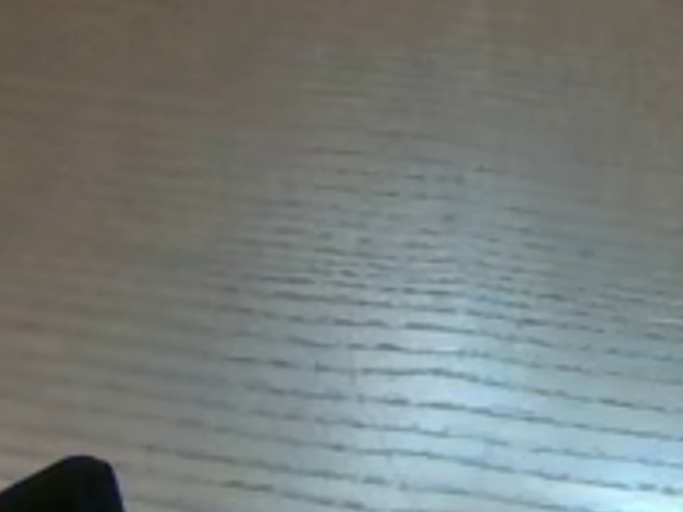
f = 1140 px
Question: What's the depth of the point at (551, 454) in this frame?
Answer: around 291 millimeters

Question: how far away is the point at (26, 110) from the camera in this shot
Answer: around 300 millimeters

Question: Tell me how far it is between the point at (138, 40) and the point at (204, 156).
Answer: around 31 millimeters

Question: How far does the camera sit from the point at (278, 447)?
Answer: around 307 millimeters

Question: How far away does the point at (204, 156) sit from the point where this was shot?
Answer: around 293 millimeters

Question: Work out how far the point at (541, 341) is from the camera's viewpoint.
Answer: around 285 millimeters

